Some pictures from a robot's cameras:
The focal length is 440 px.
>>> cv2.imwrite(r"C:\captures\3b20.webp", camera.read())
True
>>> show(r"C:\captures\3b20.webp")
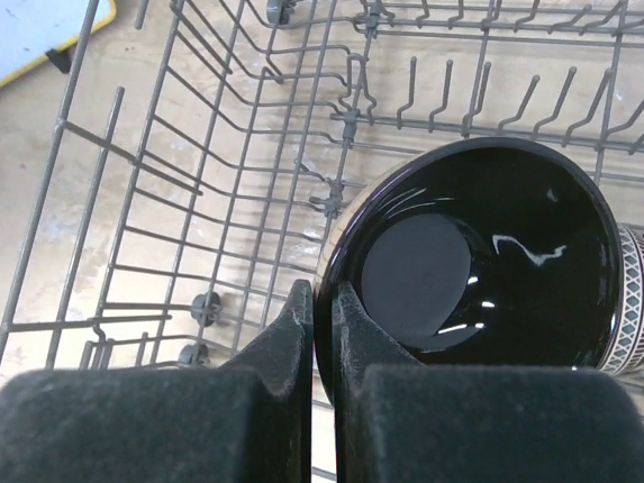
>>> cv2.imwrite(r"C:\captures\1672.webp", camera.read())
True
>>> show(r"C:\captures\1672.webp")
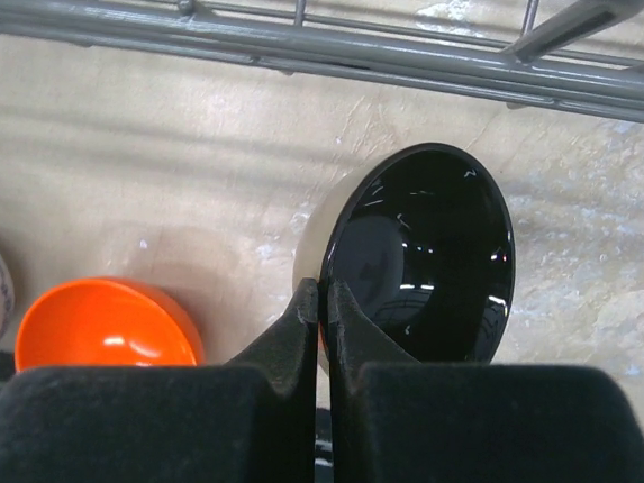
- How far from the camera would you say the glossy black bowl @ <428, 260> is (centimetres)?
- 21.4 cm.
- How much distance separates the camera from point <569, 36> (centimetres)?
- 8.0 cm.
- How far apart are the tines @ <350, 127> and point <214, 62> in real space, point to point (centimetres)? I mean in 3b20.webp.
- 20.3 cm.
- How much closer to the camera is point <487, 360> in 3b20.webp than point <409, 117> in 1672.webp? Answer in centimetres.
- 7.2 cm.
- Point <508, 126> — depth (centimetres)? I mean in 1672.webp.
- 24.5 cm.
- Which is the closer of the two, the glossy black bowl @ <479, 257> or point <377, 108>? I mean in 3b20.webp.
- The glossy black bowl @ <479, 257>.
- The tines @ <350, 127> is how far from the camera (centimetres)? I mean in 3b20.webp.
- 43.2 cm.
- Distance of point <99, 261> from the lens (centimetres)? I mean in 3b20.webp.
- 51.6 cm.
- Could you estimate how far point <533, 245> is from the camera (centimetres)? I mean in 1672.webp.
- 25.8 cm.
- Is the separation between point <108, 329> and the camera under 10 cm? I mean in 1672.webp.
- No.
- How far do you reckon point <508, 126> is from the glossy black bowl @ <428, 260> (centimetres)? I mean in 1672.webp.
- 9.6 cm.
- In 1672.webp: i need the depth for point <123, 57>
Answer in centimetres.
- 26.5 cm.
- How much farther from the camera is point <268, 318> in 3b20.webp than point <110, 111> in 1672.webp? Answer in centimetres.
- 17.2 cm.
